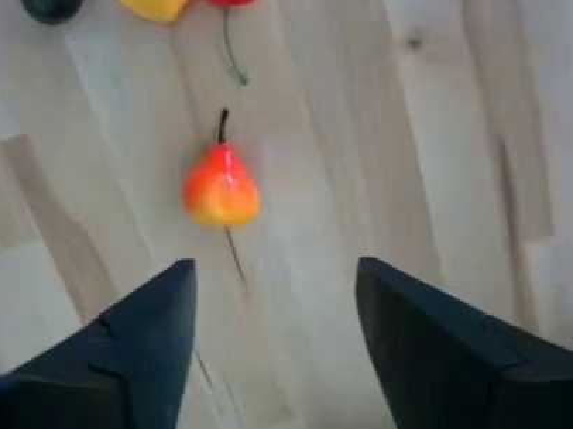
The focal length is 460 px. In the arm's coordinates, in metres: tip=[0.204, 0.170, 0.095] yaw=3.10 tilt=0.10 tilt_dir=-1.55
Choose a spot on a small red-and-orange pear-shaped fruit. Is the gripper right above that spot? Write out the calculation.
Small red-and-orange pear-shaped fruit: at (222, 188)
Where the gripper would land: (266, 189)
Error right in the picture ≈ -0.019 m
Error up in the picture ≈ 0.005 m
Picture right, in the arm's axes = (cos(yaw), sin(yaw)) = (cos(3.10), sin(3.10)) = (-0.999, 0.042)
Picture up, in the arm's axes = (-sin(yaw), cos(yaw)) = (-0.042, -0.999)
Move = error right × picture right + error up × picture up = -0.019 × (-0.999, 0.042) + 0.005 × (-0.042, -0.999) = (0.019, -0.006) m
New position = tip + move = (0.204, 0.170) + (0.019, -0.006) = (0.223, 0.164) m
Distance to move = √(0.019² + (-0.006)²) = 0.01992 m
Lined up (within 0.02 m)? 0.01992 < 0.02, so yes
